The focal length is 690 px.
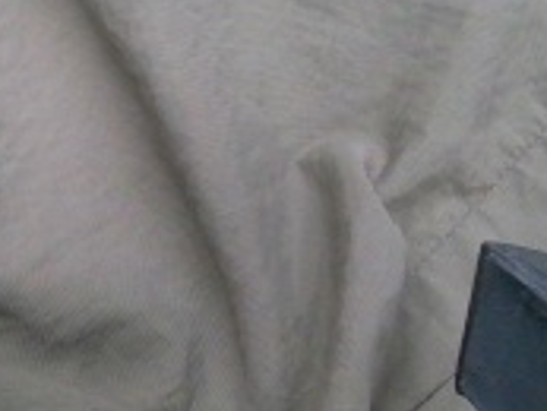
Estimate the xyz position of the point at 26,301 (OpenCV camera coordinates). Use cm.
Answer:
(-4.9, 1.9, 12.9)

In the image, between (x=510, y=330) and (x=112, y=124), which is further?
(x=112, y=124)

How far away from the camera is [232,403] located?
0.128 metres

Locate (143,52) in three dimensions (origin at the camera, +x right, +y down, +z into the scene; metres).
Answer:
(-0.031, -0.037, 0.166)

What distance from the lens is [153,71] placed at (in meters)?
0.164

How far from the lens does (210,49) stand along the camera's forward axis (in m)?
0.170

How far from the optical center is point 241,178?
153 mm

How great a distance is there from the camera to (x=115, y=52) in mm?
166

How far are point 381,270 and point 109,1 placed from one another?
0.306 ft

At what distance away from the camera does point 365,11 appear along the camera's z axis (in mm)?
184

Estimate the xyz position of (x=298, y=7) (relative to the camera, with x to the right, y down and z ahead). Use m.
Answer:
(0.005, -0.049, 0.181)

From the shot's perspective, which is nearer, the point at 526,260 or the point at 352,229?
the point at 526,260

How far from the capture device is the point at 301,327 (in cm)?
13.8

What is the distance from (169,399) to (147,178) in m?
0.050

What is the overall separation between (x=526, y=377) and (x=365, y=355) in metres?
0.047

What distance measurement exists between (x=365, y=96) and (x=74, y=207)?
0.237ft

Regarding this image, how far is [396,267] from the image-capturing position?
14.6 centimetres

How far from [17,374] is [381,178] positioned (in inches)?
3.44

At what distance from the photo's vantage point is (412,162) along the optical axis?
162 millimetres

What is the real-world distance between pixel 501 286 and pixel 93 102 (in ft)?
0.331
